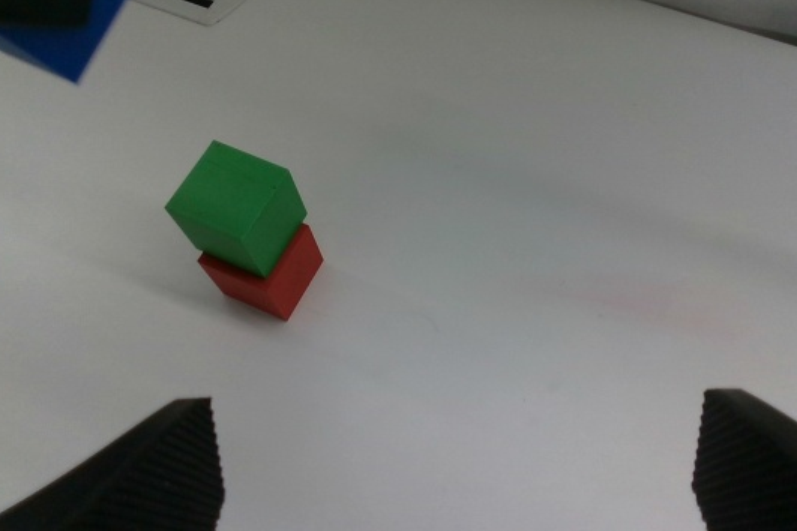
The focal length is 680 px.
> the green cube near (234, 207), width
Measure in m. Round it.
0.07m
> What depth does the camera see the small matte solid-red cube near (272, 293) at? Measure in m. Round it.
0.42m
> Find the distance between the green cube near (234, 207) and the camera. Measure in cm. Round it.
38cm
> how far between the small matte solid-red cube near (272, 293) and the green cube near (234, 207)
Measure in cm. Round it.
6cm
